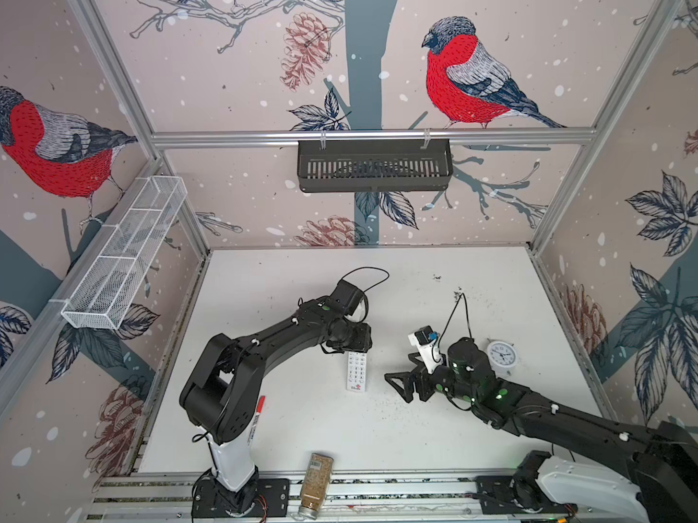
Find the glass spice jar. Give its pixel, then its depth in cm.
(316, 481), 72.8 cm
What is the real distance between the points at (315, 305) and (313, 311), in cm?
2.4
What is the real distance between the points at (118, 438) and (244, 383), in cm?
60.4
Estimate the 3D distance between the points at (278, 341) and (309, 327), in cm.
8.0
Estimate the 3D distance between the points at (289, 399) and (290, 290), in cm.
37.4
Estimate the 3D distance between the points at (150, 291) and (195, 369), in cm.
60.9
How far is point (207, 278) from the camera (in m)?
1.184
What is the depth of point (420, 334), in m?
0.720
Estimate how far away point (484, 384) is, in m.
0.641
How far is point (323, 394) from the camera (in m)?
0.923
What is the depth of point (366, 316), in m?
0.783
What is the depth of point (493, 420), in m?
0.606
